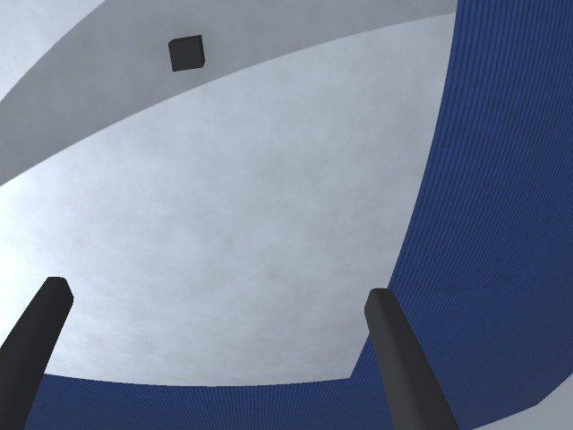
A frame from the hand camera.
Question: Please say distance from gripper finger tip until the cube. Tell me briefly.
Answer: The distance from the fingertips to the cube is 24.7 cm.

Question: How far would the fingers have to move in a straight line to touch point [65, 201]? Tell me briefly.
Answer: Right now, point [65, 201] is 37.1 cm from the gripper tips.

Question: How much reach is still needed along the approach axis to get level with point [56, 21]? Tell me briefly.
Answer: Along the gripper's pointing direction, point [56, 21] lies ahead of the fingertips by 26.0 cm.

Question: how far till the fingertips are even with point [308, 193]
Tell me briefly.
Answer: The along-axis distance from the fingertips to point [308, 193] works out to 27.8 cm.

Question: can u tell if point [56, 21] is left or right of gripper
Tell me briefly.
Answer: The lateral correction needed for point [56, 21] is to the left.

